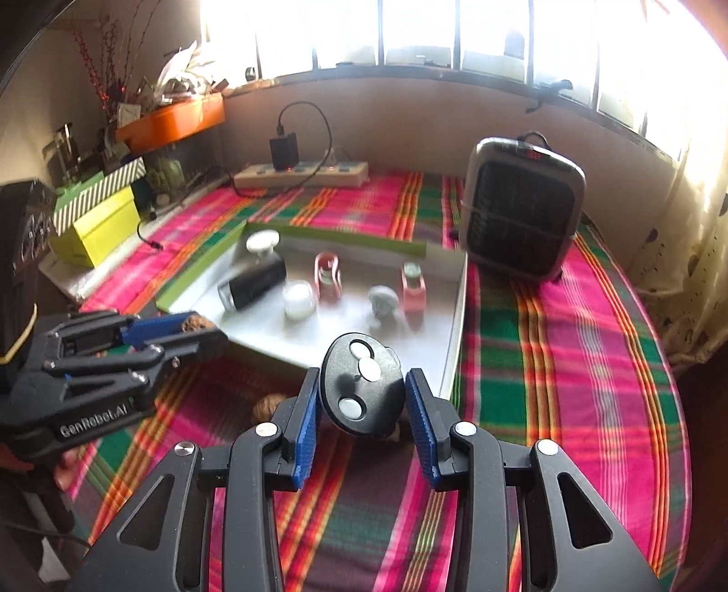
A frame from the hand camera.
Please report the distance between the lens and the orange shelf at (172,120). (Unit: centimeters) Reply in plain English. Approximately 35.3 cm.
depth from camera for the black oval remote at (361,386)
(Unit: centimeters) Reply in plain English. It's 11.0 cm away.
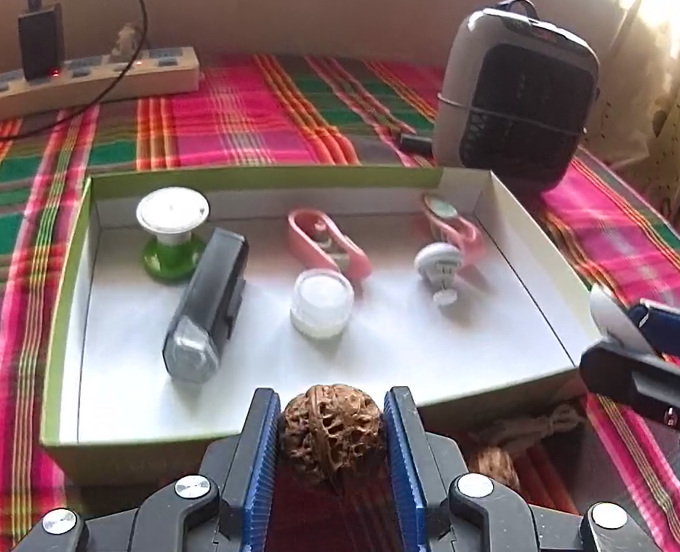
Please report the distance between the lens and the grey fan heater at (516,105). (Unit: centimeters) Reply in plain English. Approximately 27.9 cm.
depth from camera for the power strip at (77,86)
(Unit: centimeters) Reply in plain English. It's 31.9 cm away.
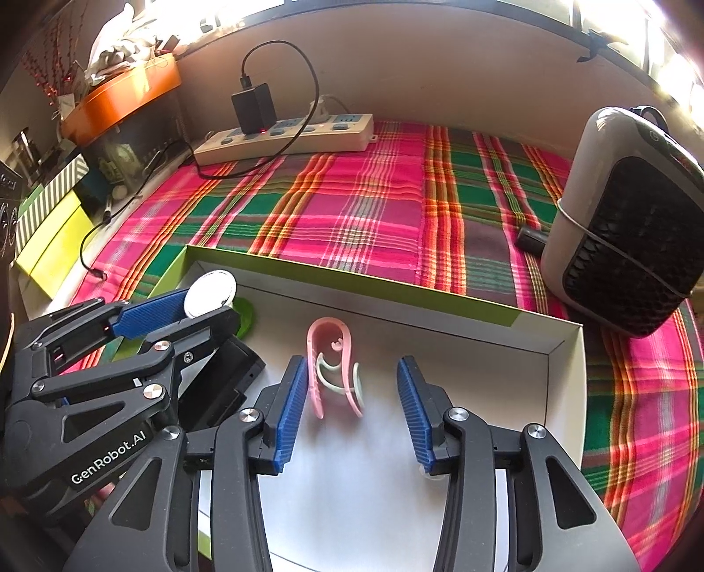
Please report the distance between the lens and the pink clip at (330,365). (Unit: centimeters) Reply in plain English. Approximately 12.8 cm.
depth from camera for point (521,285)
(Unit: centimeters) Reply in plain English. It's 15.6 cm away.
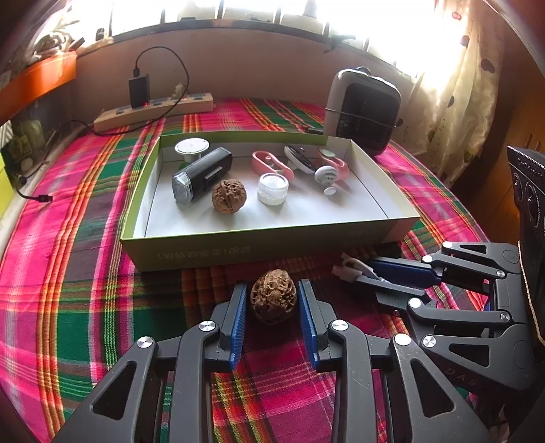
Please report the distance between the lens and the black light at (201,176). (Unit: centimeters) Reply in plain English. Approximately 16.7 cm.
depth from camera for the grey heater at (363,110)
(Unit: centimeters) Reply in plain English. It's 24.8 cm away.
